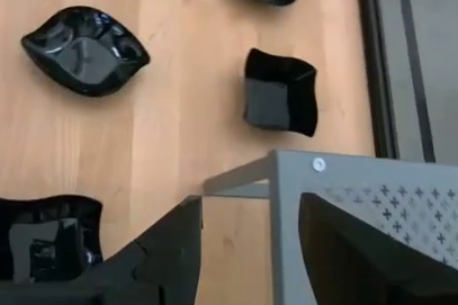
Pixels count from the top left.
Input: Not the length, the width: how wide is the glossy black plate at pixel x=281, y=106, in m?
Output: 0.079
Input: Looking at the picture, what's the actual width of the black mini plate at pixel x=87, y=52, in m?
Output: 0.087
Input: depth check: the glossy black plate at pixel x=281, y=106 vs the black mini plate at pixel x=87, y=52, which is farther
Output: glossy black plate
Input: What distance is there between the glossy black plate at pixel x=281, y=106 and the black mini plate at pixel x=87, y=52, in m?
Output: 0.205
